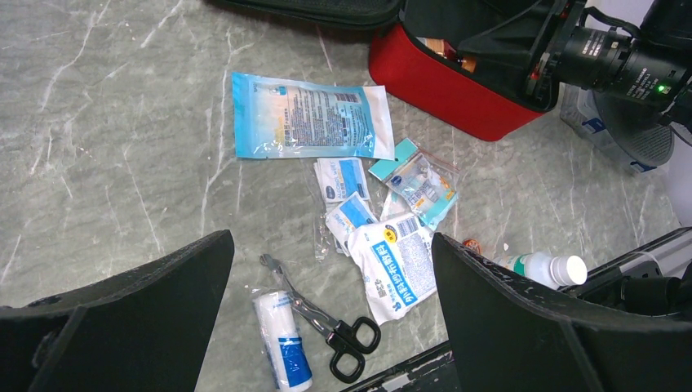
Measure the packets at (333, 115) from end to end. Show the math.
Real span ~ 17.4 cm
Edges: (233, 115), (388, 115)
Span in pixels = 388 - 233 = 155 px
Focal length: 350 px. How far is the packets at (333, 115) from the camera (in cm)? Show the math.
Distance from the camera = focal length * real span / span in pixels = 350 * 17.4 / 155 = 39.3 cm
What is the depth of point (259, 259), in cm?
32.9
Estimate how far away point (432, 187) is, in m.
0.399
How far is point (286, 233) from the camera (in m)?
0.345
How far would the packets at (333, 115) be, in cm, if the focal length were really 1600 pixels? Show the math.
Distance from the camera = focal length * real span / span in pixels = 1600 * 17.4 / 155 = 179.6 cm
